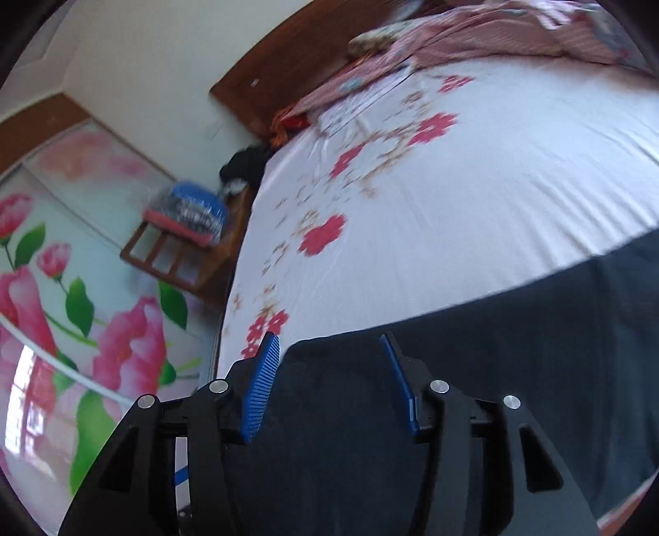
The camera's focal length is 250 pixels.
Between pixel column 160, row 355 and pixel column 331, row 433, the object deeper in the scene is pixel column 160, row 355.
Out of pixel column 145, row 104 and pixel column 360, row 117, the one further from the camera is pixel column 145, row 104.
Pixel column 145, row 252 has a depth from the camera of 104.1 centimeters.
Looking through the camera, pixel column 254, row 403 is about 7.9 centimeters away.
